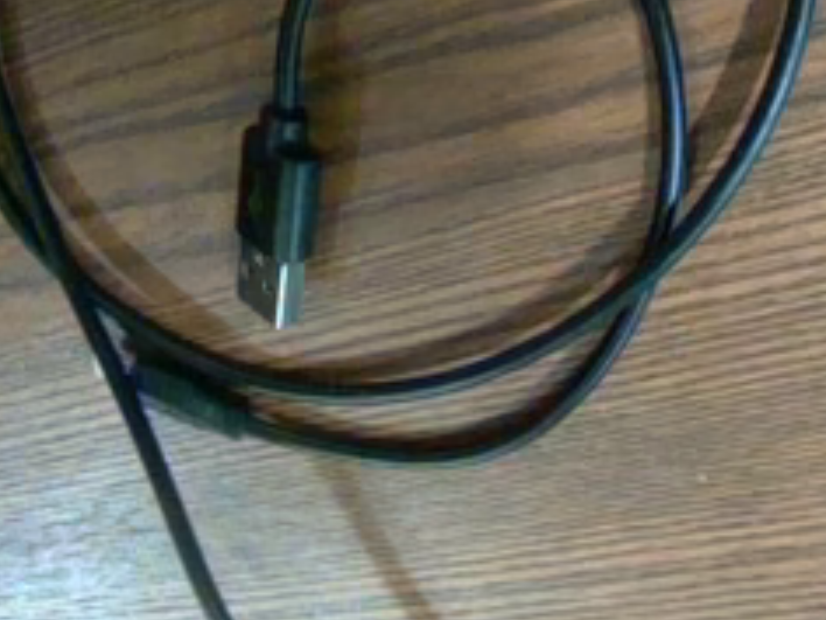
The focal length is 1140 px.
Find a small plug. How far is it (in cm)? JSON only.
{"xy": [274, 148], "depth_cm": 16.9}
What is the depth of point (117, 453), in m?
0.21
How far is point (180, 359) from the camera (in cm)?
19.5
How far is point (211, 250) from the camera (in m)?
0.19
